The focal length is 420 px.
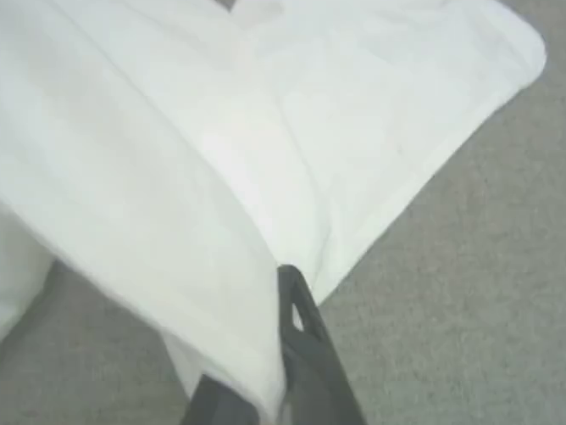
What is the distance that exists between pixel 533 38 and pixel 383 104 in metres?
0.09

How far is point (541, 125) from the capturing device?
7.96 inches

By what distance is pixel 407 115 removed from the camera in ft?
0.63

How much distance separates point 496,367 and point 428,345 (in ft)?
0.09

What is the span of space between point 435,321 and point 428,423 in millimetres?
37

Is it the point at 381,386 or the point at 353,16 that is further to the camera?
the point at 353,16

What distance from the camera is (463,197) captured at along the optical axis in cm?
18.5

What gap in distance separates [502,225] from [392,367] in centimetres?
7.8

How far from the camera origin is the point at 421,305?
16.5cm

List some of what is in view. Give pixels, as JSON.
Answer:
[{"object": "garment", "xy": [98, 154]}]

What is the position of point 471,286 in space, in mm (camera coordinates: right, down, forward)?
(76, 30, 170)

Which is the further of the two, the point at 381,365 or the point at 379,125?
the point at 379,125

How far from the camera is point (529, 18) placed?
22.5 centimetres

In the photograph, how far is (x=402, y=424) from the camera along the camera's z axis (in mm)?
148

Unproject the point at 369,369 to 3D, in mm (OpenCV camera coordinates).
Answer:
(32, 58, 154)

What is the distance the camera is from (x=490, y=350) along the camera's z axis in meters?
0.16

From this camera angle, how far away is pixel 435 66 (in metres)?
0.20
